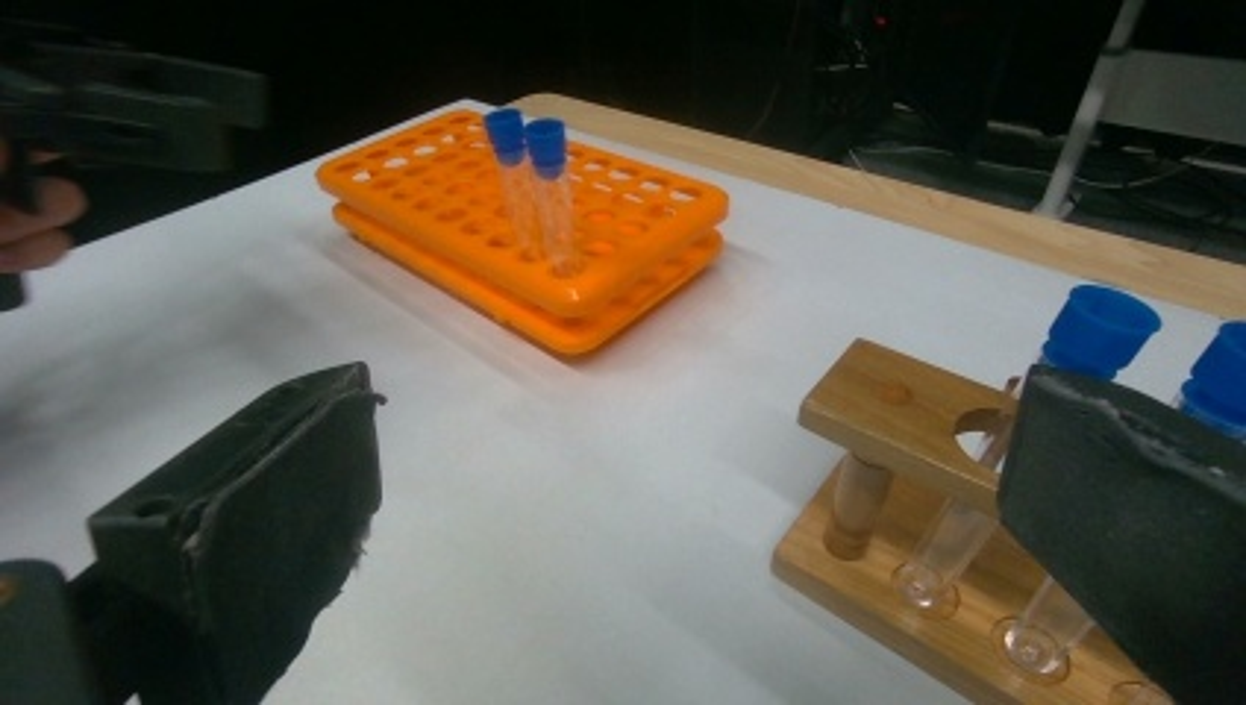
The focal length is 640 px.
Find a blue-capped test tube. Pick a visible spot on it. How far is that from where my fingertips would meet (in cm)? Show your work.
Where the fingertips would meet: pixel (672, 388), depth ~ 11.2 cm
Blue-capped test tube: pixel (542, 133), depth ~ 24.5 cm
Forward = object depth - fingertip depth = 24.5 - 11.2 = 13.3 cm
Right of the fingertips ~ -3.9 cm
Down from the fingertips ~ -9.0 cm
Distance = sqrt(forward**2 + right**2 + down**2) = sqrt(13.3**2 + (-3.9)**2 + (-9.0)**2) = 16.5 cm
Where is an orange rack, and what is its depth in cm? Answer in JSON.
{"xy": [412, 186], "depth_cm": 37.3}
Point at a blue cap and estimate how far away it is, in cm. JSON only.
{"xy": [1106, 324], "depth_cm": 12.3}
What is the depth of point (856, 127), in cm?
188.5
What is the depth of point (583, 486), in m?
0.258
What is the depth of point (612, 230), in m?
0.317
